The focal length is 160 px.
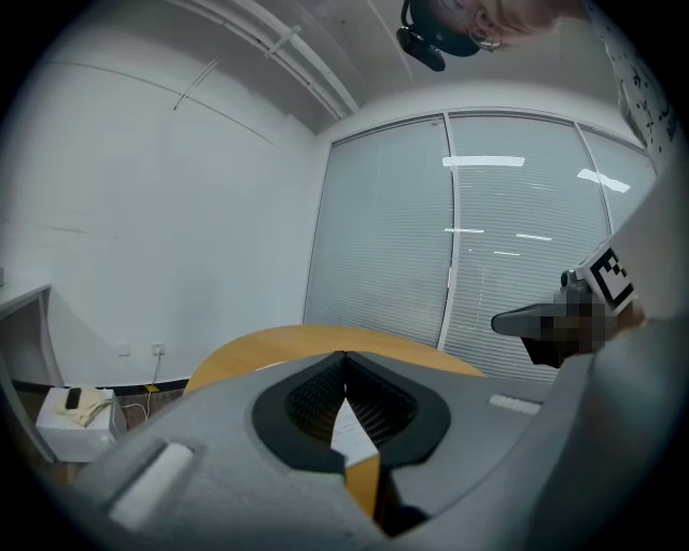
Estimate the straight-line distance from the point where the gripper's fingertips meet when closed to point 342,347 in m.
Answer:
0.620

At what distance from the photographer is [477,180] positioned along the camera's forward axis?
2.403ft

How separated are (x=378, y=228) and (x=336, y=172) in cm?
74.1

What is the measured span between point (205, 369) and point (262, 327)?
3.654 ft

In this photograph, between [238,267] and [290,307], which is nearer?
[238,267]

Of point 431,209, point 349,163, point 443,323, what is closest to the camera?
point 443,323

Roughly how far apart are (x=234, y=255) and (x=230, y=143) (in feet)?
2.961

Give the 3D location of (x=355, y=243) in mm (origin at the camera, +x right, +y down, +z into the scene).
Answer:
(95, -224, 1180)

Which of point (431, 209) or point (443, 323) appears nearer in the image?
point (443, 323)

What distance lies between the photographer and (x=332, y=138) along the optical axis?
142.2 cm

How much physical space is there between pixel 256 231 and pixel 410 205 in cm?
119.1

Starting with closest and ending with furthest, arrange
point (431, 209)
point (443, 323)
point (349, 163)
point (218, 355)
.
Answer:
point (218, 355) < point (443, 323) < point (431, 209) < point (349, 163)

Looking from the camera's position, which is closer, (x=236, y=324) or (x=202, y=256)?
(x=202, y=256)

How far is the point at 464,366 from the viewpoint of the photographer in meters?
0.555

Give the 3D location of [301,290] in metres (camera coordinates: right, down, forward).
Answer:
(-0.360, 0.141, 1.402)

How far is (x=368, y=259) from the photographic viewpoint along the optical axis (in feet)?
3.646

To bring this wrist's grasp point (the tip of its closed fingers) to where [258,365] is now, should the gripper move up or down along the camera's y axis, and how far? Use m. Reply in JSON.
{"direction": "down", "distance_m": 0.224}

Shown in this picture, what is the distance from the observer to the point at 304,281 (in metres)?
1.396

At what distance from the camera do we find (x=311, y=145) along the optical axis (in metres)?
1.556

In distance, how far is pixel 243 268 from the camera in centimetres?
118.3

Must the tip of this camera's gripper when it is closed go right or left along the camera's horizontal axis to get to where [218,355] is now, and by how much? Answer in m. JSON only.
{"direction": "left", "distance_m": 0.396}

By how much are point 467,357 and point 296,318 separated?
1.307 metres

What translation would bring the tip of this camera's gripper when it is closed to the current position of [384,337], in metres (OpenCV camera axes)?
(0.230, 0.307, 0.762)

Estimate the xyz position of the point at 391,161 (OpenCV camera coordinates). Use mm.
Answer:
(368, -855, 1067)

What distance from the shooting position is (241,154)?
3.303 feet

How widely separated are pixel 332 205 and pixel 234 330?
1343mm

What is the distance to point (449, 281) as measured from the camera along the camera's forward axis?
80.8cm
